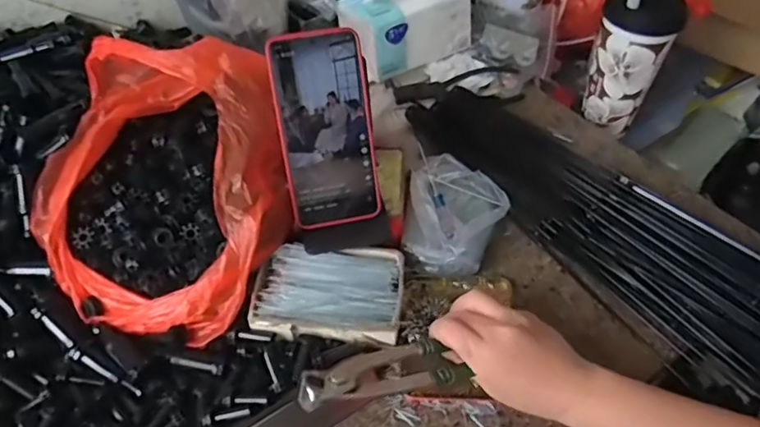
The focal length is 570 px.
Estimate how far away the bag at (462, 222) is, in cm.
55.3
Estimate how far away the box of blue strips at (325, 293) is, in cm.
50.0
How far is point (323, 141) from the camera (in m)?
0.482
